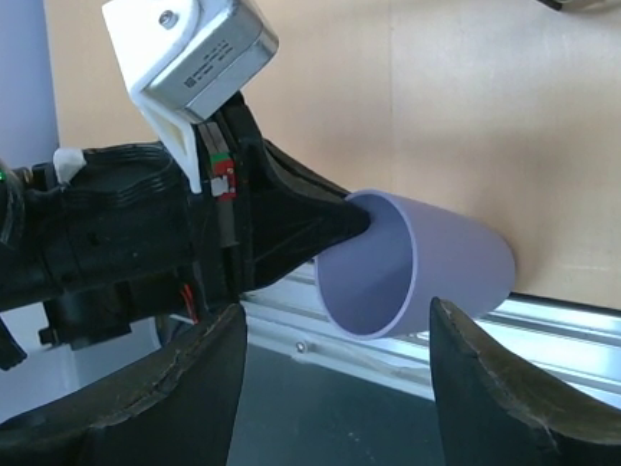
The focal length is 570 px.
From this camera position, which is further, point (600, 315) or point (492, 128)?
point (492, 128)

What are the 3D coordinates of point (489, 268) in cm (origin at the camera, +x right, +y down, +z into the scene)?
(10.3, 2.0, 31.8)

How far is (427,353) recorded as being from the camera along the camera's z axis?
1.349ft

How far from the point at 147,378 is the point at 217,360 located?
0.028 m

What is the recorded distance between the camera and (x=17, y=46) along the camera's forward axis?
2.401 feet

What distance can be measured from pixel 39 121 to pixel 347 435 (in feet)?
1.868

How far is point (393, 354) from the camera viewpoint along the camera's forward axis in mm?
433

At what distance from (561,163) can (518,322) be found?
10.6cm

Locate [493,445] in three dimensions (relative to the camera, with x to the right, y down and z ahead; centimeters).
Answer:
(2.7, 3.1, 8.1)

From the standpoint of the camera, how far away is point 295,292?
1.621 ft

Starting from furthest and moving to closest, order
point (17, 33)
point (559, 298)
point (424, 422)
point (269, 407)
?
point (17, 33)
point (269, 407)
point (424, 422)
point (559, 298)

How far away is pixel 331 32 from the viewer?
0.424 m

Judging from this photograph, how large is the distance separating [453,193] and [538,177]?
59 mm

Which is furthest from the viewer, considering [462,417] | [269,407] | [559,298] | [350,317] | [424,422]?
[269,407]

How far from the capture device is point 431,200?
388 millimetres

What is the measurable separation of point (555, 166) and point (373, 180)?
0.135m

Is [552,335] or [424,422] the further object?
[424,422]

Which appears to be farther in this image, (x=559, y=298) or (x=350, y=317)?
(x=559, y=298)

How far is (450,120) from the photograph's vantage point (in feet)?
1.212

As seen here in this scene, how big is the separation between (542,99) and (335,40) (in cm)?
16.4

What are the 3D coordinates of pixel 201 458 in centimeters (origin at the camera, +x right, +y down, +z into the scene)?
(-2.1, 4.4, 11.1)

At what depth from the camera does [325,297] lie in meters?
0.311

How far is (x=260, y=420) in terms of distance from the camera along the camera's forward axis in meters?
0.554
